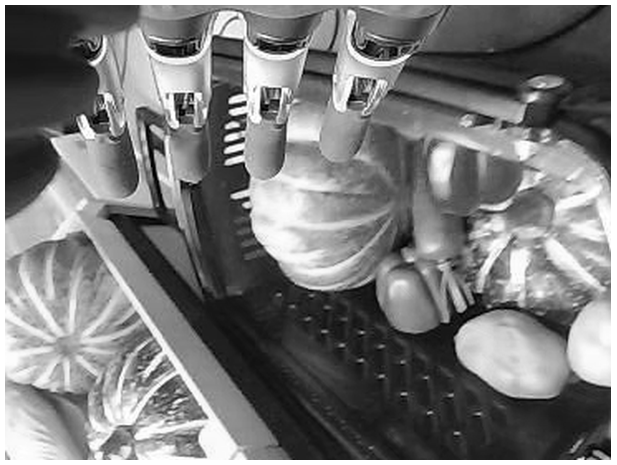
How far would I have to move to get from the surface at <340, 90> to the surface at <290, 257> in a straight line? 14.8 in
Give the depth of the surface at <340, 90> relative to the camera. 6.1 in
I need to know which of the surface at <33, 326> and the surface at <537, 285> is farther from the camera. the surface at <33, 326>
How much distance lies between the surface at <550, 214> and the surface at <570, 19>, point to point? 8.6 in
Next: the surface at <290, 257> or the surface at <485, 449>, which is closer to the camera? the surface at <485, 449>
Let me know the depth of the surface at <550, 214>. 18.6 in
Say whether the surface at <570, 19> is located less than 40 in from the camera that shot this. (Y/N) Y
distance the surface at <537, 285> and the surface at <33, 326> 21.4 in
